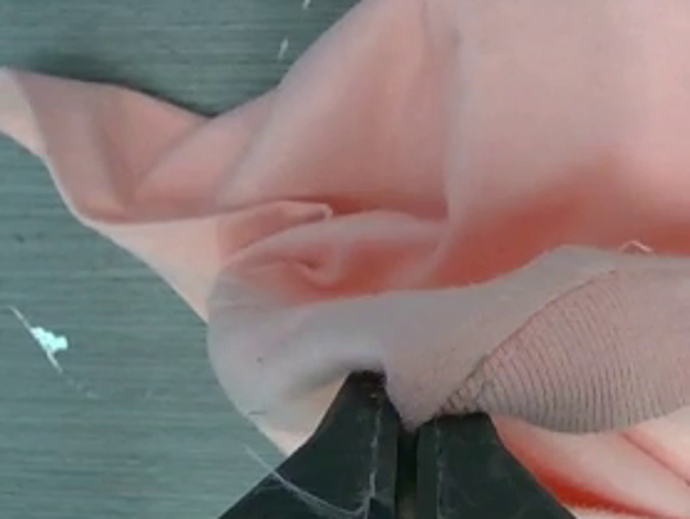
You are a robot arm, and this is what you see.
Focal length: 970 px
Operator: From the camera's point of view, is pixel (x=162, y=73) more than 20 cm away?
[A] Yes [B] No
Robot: A
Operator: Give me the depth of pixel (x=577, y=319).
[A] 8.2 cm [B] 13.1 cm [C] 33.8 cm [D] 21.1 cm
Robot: B
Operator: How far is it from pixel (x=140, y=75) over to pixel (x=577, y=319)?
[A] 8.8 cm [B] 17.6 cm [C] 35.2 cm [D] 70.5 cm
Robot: B
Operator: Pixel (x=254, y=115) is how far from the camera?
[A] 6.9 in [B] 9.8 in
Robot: B
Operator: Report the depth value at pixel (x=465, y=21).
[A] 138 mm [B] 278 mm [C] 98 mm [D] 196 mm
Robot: D
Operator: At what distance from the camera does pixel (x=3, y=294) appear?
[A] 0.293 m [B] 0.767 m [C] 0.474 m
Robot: A
